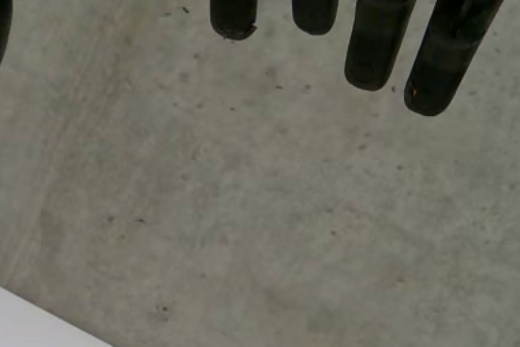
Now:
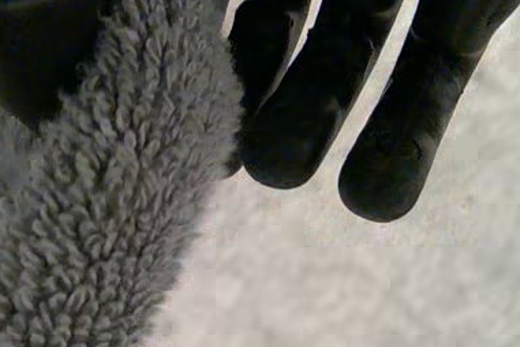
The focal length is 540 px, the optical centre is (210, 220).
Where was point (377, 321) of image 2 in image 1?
[374, 252]
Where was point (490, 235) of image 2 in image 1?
[464, 141]
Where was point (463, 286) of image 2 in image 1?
[449, 196]
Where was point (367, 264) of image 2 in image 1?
[352, 197]
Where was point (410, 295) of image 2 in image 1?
[399, 218]
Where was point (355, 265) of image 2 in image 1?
[340, 202]
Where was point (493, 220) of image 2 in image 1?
[464, 125]
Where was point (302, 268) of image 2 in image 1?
[288, 217]
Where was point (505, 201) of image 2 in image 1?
[472, 104]
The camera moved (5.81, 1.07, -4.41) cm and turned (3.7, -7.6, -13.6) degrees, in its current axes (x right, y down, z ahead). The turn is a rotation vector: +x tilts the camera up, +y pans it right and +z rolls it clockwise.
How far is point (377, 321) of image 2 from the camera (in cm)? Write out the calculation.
Match in image 1: (374, 252)
Lens distortion: small
Without the rotation = (374, 252) rotated by (-3.7, 7.6, 13.6) degrees = (440, 338)
Parallax in x = 440 − 377 = 63 px
Pixels from centre = 440 − 210 = 230 px
Depth = (focal length × move right − pixels from centre × move ahead) ÷ parallax = (540 × 5.81 − 230 × (-4.41)) ÷ 63 = (3137.4 − (-1014.3)) ÷ 63 = 4151.7 ÷ 63 = 65.9 cm
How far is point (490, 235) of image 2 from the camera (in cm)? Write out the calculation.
Match in image 1: (464, 141)
Lens distortion: small
Without the rotation = (464, 141) rotated by (-3.7, 7.6, 13.6) degrees = (565, 246)
Parallax in x = 565 − 490 = 75 px
Pixels from centre = 565 − 210 = 355 px
Depth = (focal length × move right − pixels from centre × move ahead) ÷ parallax = (540 × 5.81 − 355 × (-4.41)) ÷ 75 = (3137.4 − (-1565.55)) ÷ 75 = 4702.95 ÷ 75 = 62.7 cm
